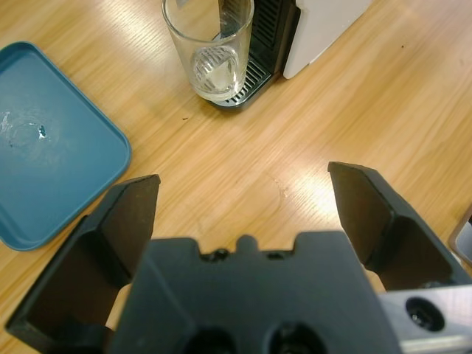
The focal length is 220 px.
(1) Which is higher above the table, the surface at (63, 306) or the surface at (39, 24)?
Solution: The surface at (63, 306).
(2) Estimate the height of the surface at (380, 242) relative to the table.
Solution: 17.4 cm.
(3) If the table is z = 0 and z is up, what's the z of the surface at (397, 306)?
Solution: 20.3 cm.
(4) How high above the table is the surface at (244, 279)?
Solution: 20.1 cm.
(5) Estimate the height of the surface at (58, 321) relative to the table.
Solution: 18.7 cm.
